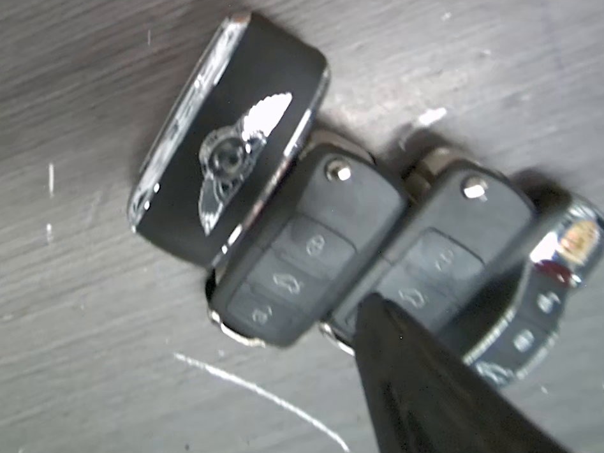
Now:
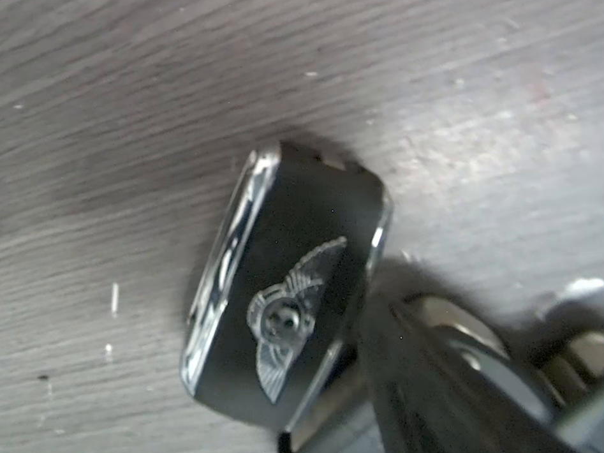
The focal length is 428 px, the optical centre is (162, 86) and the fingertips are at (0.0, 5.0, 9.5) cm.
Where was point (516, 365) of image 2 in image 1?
[384, 174]
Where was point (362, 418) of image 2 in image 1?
[271, 234]
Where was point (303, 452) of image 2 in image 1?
[225, 280]
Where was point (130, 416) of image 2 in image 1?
[73, 290]
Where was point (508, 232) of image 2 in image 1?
[374, 75]
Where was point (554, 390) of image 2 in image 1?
[409, 194]
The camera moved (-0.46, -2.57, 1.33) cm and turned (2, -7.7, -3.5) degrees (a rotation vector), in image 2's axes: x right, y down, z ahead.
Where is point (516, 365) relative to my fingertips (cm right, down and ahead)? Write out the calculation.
In image 1: (384, 174)
Lens distortion: small
With the camera's turn undone = (384, 174) rotated by (-2, 7.7, 3.5) degrees = (458, 214)
Shift in y = 214 - 365 = -151 px
Pixels from centre = 214 - 86 = 128 px
Depth = (focal length · move down - pixels from centre · move ahead) / shift = (428 · (-2.57) - 128 · 1.33) / (-151) = (-1099.96 - 170.24) / (-151) = -1270.2 / (-151) = 8.4 cm
Right of the camera ≈ 7.0 cm
Down from the camera ≈ 5.2 cm
Offset = (right, down, depth) - fingertips = (7.0, 5.2, 8.4) - (0.0, 5.0, 9.5) = (7.0, 0.2, -1.1) cm
Between the fingers? no
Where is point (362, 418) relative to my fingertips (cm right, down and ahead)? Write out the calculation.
In image 1: (271, 234)
Lens distortion: small
With the camera's turn undone = (271, 234) rotated by (-2, 7.7, 3.5) degrees = (326, 267)
Shift in y = 267 - 418 = -151 px
Pixels from centre = 267 - 86 = 181 px
Depth = (focal length · move down - pixels from centre · move ahead) / shift = (428 · (-2.57) - 181 · 1.33) / (-151) = (-1099.96 - 240.73) / (-151) = -1340.69 / (-151) = 8.9 cm
Right of the camera ≈ 4.1 cm
Down from the camera ≈ 6.5 cm
Offset = (right, down, depth) - fingertips = (4.1, 6.5, 8.9) - (0.0, 5.0, 9.5) = (4.1, 1.5, -0.6) cm
Between the fingers? maybe
